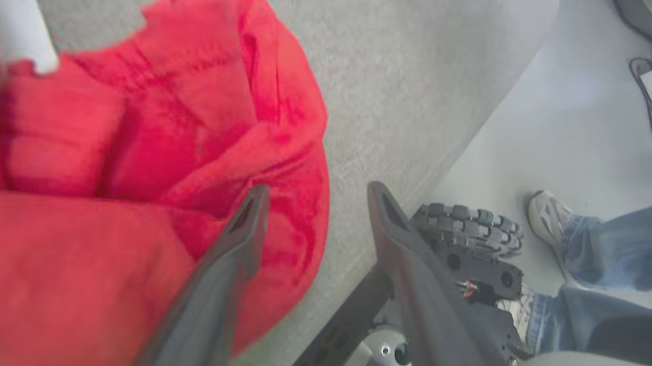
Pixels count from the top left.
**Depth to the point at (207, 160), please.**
Maybe 130 mm.

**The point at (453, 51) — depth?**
Around 206 mm.

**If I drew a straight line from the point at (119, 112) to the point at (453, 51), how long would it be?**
My estimate is 215 mm.

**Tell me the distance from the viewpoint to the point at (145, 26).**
Estimated at 124 mm.

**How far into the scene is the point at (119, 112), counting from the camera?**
Approximately 115 mm.

